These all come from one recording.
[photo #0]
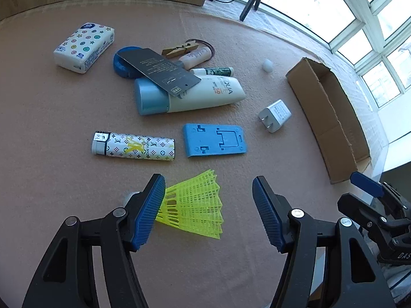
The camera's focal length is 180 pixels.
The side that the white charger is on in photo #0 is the right.
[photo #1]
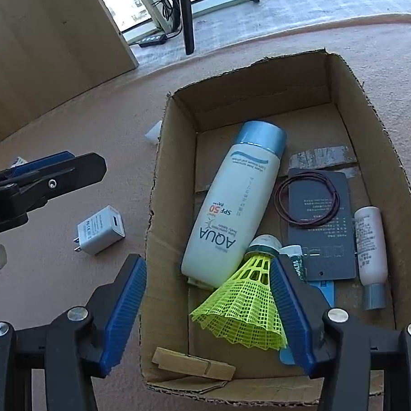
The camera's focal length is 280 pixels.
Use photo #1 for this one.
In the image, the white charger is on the left.
